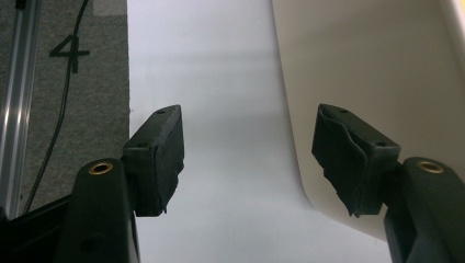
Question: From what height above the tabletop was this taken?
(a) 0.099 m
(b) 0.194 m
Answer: (b)

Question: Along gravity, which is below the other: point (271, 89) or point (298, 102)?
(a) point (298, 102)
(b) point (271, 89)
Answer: (b)

